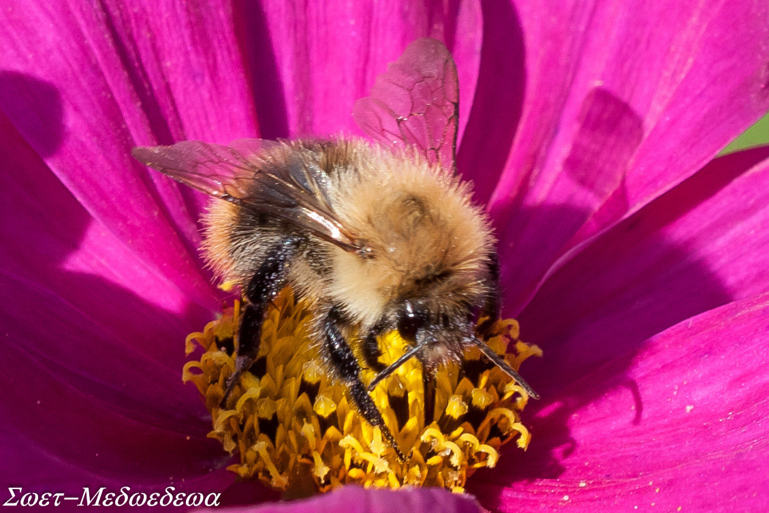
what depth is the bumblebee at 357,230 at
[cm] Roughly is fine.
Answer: 5
